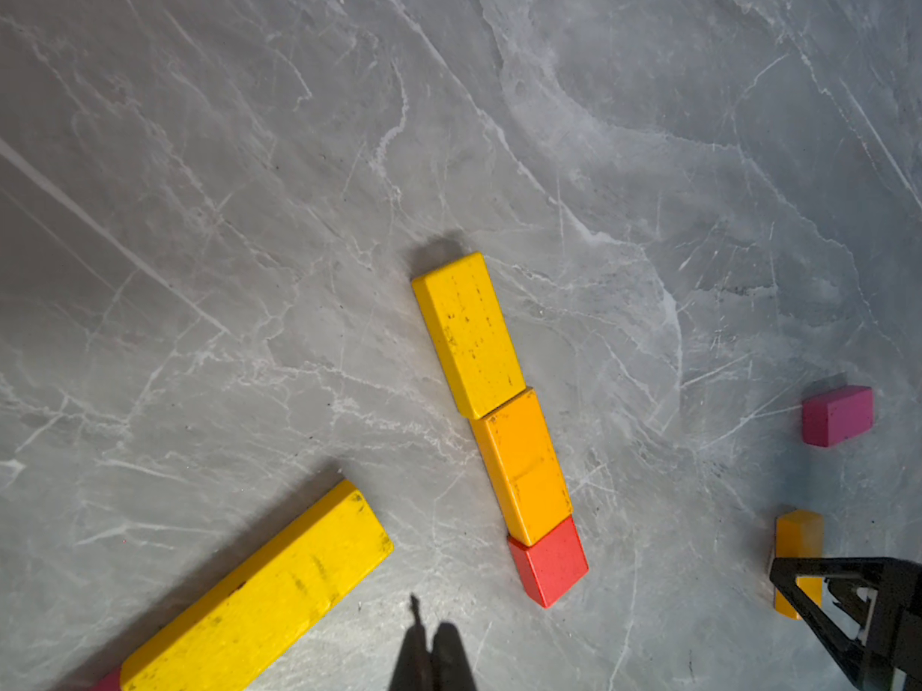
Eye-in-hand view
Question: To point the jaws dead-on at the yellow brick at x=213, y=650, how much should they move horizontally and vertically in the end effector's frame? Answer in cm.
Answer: 7.3 cm to the left, 6.5 cm down.

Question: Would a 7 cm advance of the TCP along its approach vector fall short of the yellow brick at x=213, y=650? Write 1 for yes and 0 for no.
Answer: 0

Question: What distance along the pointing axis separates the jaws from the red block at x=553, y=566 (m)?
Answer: 0.105 m.

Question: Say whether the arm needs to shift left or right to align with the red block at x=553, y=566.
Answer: Right.

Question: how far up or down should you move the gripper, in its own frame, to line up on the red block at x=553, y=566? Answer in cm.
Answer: 9.2 cm down.

